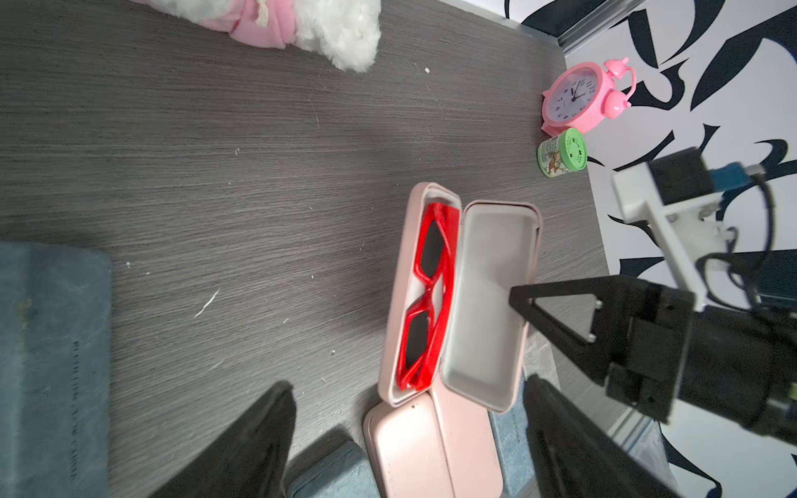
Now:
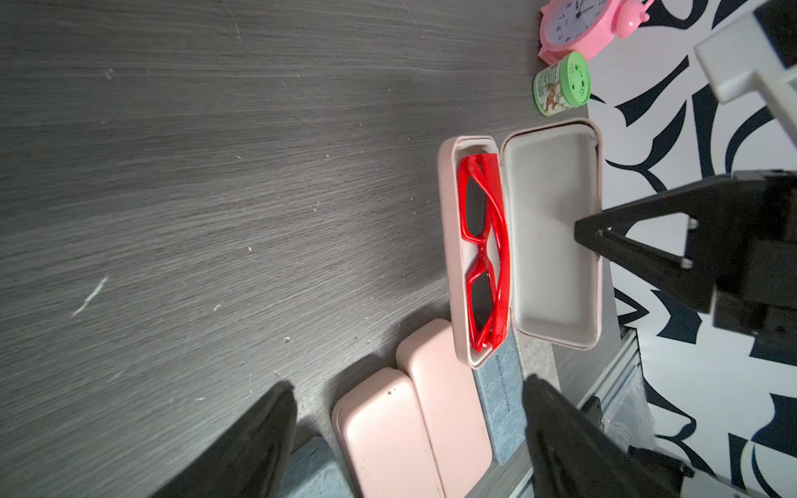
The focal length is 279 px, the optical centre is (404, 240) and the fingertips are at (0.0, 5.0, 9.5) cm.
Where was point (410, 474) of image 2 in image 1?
[428, 486]
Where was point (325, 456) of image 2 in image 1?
[359, 455]
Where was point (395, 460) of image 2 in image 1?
[416, 471]
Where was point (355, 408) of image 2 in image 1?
[384, 418]
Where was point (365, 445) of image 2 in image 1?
[391, 452]
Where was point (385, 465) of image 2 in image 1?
[407, 474]
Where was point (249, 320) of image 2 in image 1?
[307, 333]
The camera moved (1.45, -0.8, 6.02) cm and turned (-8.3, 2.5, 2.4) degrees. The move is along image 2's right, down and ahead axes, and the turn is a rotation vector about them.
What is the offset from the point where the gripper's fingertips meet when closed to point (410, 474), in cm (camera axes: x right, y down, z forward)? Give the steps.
Same point in image 1: (428, 486)
Lens distortion: small
Without the rotation = (428, 486) rotated by (8.3, -2.5, -2.4) degrees = (422, 420)
Parallax in y = 420 - 474 = -54 px
Pixels from centre = 420 - 240 = 180 px
Depth = (focal length * move down - pixels from centre * move ahead) / parallax = (279 * (-0.8) - 180 * 6.02) / (-54) = (-223.2 - 1083.6) / (-54) = -1306.8 / (-54) = 24.2 cm
Right of the camera: about 0.5 cm
Down from the camera: about 19.2 cm
From the fingertips = (right, down, depth) - fingertips = (0.5, 19.2, 24.2) - (0.0, 5.0, 9.5) = (0.5, 14.2, 14.7) cm
If I closed now, would that point be between the fingertips? no
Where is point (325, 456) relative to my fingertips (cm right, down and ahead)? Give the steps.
Same point in image 1: (359, 455)
Lens distortion: small
Without the rotation = (359, 455) rotated by (8.3, -2.5, -2.4) degrees = (359, 400)
Parallax in y = 400 - 456 = -56 px
Pixels from centre = 400 - 240 = 160 px
Depth = (focal length * move down - pixels from centre * move ahead) / parallax = (279 * (-0.8) - 160 * 6.02) / (-56) = (-223.2 - 963.2) / (-56) = -1186.4 / (-56) = 21.2 cm
Right of the camera: about -6.1 cm
Down from the camera: about 15.4 cm
From the fingertips = (right, down, depth) - fingertips = (-6.1, 15.4, 21.2) - (0.0, 5.0, 9.5) = (-6.1, 10.4, 11.7) cm
If I closed now, would that point be between the fingertips? no
